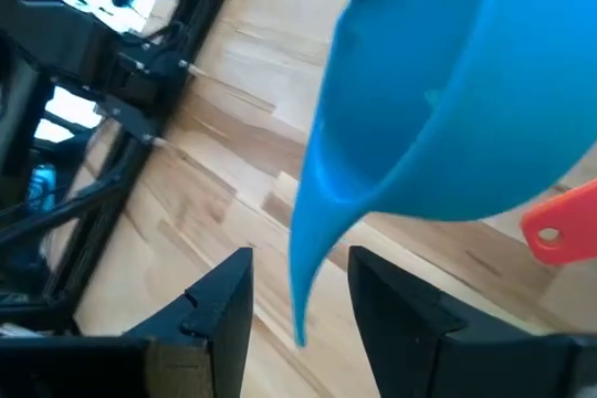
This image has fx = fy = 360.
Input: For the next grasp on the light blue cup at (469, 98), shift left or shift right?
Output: right
